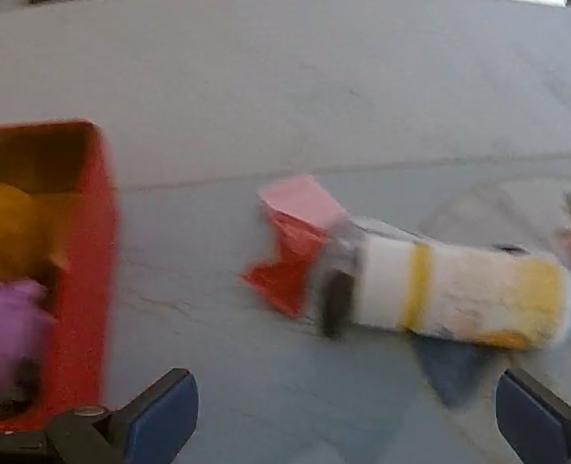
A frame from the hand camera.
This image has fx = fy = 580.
| camera range to the surface at (285, 263) (meters) | 0.297 |
| the surface at (313, 352) z distance from camera (meters) | 0.281 |
| the surface at (303, 433) observed depth (meters) | 0.251 |
